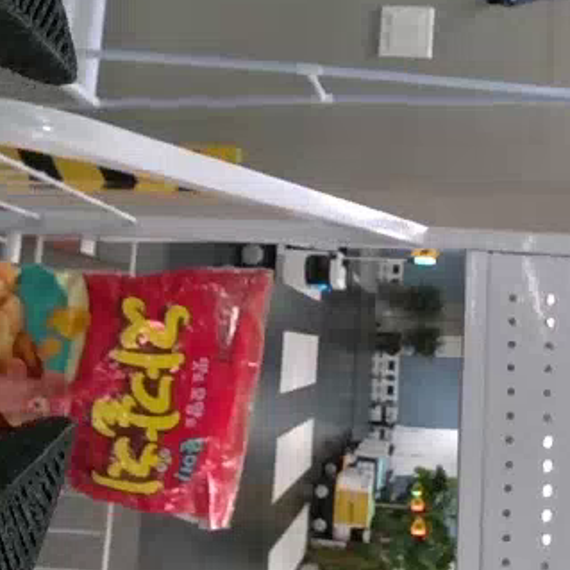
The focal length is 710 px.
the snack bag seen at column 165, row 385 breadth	11.6 cm.
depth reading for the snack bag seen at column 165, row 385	43.8 cm.
